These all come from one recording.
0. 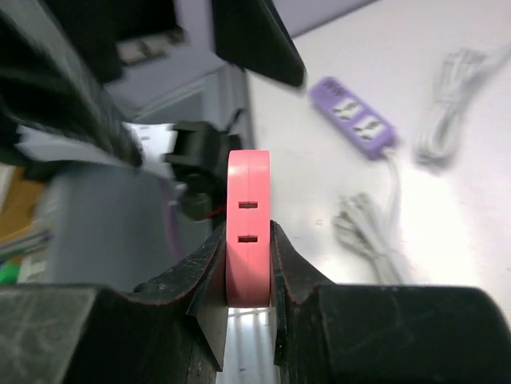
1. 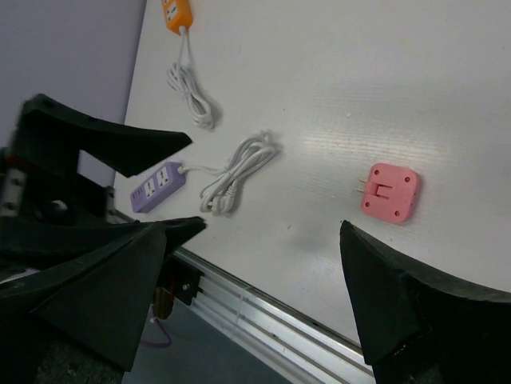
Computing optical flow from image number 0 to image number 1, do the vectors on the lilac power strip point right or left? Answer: Left
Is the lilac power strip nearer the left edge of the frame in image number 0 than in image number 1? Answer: No
